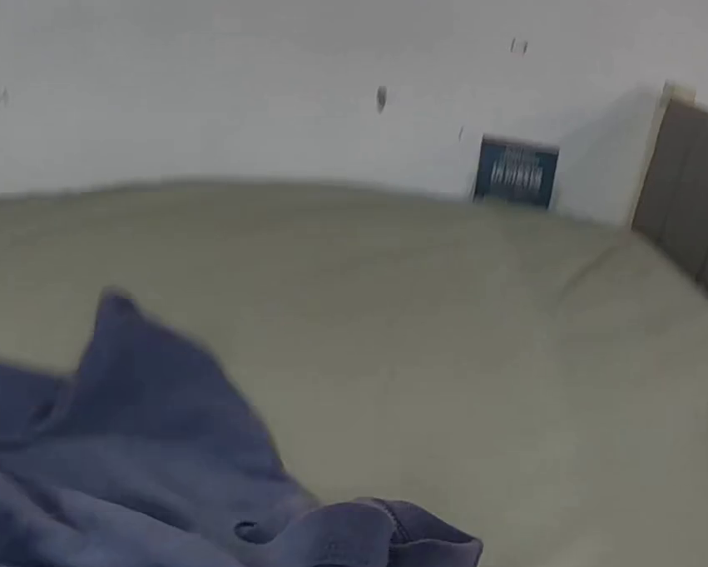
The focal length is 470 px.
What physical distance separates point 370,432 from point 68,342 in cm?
36.1

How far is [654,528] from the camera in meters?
0.296

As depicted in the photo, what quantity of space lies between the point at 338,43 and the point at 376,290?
24.83 inches

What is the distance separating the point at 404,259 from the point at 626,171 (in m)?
0.691

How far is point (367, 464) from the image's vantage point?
353 millimetres

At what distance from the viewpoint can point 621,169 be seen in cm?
99.0

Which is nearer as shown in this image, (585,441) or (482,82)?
(585,441)

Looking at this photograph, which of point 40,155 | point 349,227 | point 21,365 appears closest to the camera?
point 21,365

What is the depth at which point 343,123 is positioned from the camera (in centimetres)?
102.0

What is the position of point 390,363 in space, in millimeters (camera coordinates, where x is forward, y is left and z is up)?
(463, -37, -78)

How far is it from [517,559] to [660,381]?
289 millimetres

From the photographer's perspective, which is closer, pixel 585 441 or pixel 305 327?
pixel 585 441

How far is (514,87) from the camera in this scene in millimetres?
947

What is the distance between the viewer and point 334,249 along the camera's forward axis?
0.687 meters

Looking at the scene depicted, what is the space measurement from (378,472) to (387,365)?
133mm

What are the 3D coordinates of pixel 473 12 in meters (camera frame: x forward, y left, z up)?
(0.882, -0.240, 0.573)

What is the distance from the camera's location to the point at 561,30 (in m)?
0.872

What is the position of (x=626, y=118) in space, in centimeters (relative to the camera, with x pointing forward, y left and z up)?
(93.6, -60.1, 40.5)

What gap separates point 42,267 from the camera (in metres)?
0.648

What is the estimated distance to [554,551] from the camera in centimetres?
28.5

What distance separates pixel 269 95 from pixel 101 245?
0.500m

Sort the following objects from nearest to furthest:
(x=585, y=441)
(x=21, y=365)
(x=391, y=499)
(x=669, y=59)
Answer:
(x=391, y=499)
(x=585, y=441)
(x=21, y=365)
(x=669, y=59)

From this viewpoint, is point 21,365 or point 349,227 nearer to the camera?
point 21,365
